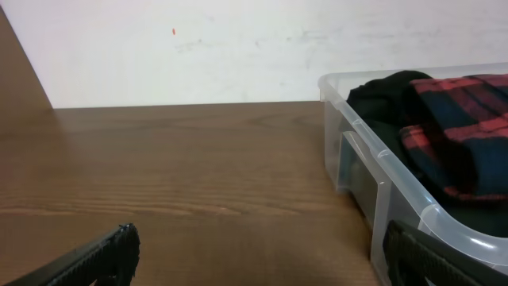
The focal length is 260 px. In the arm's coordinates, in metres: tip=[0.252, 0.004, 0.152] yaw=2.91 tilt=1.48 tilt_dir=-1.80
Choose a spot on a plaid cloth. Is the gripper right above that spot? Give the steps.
Plaid cloth: pixel (456, 107)
Going straight down, the gripper lands: below the image
Offset right in the image ~ 0.177 m
Offset up in the image ~ 0.147 m
Image right, in the arm's axes = (cos(yaw), sin(yaw)) = (cos(2.91), sin(2.91)) = (-0.973, 0.230)
Image up, in the arm's axes = (-sin(yaw), cos(yaw)) = (-0.230, -0.973)
Move = offset right * image right + offset up * image up = 0.177 * (-0.973, 0.230) + 0.147 * (-0.230, -0.973) = (-0.206, -0.102) m
Target = tip + move = (0.252, 0.004) + (-0.206, -0.102) = (0.046, -0.098) m
Length of the move = sqrt((-0.206)**2 + (-0.102)**2) = 0.230 m
Lined up (within 0.02 m)? 0.230 >= 0.02, so no
